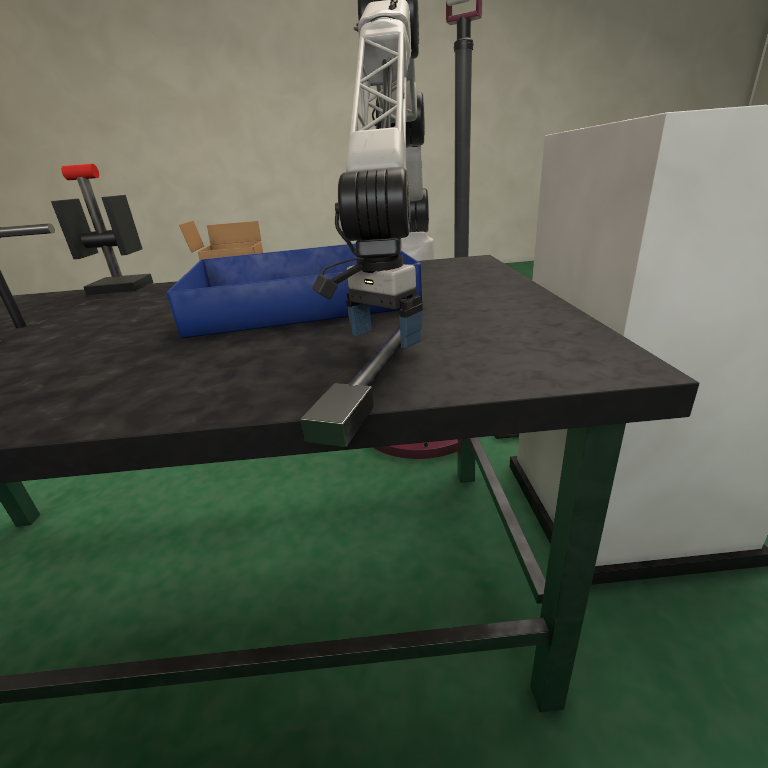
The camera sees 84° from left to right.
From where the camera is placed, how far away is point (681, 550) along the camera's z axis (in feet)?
3.851

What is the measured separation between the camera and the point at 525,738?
88.2 cm

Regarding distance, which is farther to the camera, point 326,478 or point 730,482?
point 326,478

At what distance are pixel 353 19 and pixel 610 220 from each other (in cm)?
427.4

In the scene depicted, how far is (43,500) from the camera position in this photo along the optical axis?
66.27 inches

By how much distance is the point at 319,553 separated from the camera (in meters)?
1.350

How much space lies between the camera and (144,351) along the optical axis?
76.2 centimetres

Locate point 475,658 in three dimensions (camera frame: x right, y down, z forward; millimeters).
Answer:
(221, 664, 1031)

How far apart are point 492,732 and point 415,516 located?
25.33 inches

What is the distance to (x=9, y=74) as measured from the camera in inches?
152.90

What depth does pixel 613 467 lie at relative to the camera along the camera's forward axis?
628mm

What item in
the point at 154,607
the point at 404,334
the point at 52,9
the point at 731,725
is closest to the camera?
the point at 404,334

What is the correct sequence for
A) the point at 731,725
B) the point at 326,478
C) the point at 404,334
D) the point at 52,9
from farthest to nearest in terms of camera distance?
the point at 52,9, the point at 326,478, the point at 731,725, the point at 404,334

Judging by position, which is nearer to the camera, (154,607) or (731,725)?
(731,725)

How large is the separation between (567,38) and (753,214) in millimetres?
4517

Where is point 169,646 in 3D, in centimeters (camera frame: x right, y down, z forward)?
(-56.0, 68.5, 111.3)

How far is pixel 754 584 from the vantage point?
1.151 meters

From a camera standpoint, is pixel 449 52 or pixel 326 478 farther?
pixel 449 52

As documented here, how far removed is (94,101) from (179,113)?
30.18 inches

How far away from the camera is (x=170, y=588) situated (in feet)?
4.176

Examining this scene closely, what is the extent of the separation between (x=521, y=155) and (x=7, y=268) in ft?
18.473

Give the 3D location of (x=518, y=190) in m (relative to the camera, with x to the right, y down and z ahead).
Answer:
(1.450, -2.086, 4.597)

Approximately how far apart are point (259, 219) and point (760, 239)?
4528 millimetres
